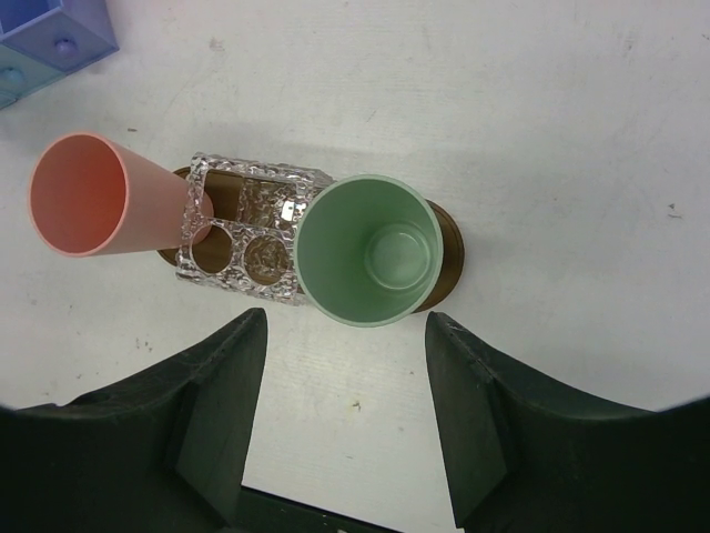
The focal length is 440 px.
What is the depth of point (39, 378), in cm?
50.1
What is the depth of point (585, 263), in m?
0.362
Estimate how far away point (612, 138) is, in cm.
35.8
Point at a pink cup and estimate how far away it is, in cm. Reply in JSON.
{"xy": [102, 200], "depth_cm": 36.2}
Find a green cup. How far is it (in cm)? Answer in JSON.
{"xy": [368, 235], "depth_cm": 37.3}
